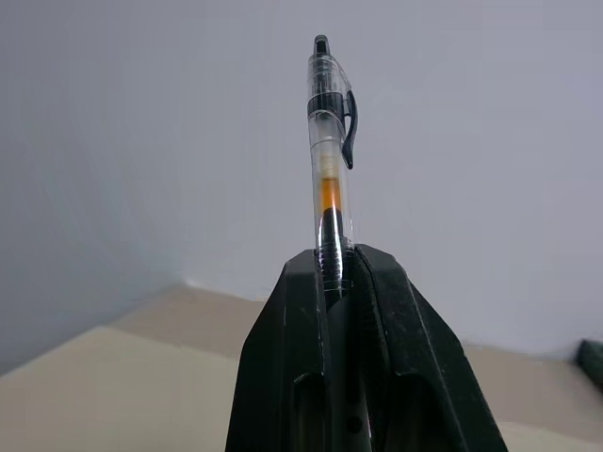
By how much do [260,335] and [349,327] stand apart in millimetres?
22

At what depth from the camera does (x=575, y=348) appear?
604mm

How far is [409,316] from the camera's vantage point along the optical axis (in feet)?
0.212

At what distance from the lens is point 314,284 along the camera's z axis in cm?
7.3

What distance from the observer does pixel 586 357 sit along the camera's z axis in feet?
1.827

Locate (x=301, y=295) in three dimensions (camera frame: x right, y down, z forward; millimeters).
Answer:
(0, 13, 70)

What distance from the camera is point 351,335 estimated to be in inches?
3.12

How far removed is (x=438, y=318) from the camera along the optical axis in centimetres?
6.7

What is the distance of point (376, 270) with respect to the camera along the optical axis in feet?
0.249

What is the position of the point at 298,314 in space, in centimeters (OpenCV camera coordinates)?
(-0.1, 1.6, 6.6)

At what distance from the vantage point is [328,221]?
0.103 meters

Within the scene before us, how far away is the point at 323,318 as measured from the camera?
0.066m

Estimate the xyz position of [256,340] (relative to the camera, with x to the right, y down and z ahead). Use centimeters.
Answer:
(-0.8, 2.0, 6.6)

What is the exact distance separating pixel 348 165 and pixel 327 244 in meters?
0.035

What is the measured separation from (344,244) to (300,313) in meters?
0.034
